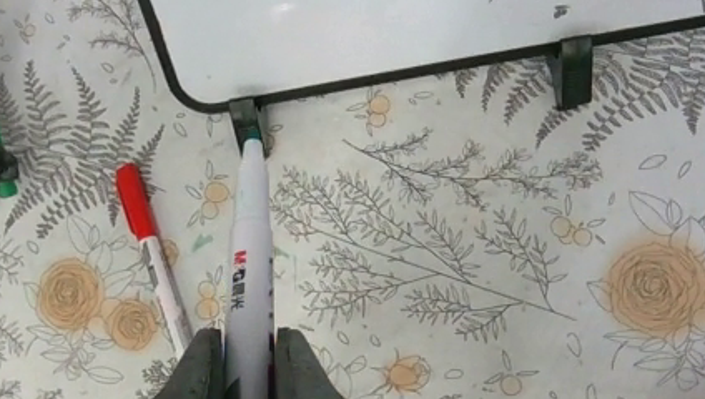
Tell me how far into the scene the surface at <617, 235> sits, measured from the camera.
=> 34.6cm, roughly.
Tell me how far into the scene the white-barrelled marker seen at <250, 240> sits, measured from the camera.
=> 14.7cm, roughly.
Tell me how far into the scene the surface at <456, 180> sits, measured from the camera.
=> 36.0cm, roughly.
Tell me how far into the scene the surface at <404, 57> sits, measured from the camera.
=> 34.6cm, roughly.
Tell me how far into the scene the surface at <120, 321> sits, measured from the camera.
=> 36.6cm, roughly.
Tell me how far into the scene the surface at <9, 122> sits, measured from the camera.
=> 39.8cm, roughly.
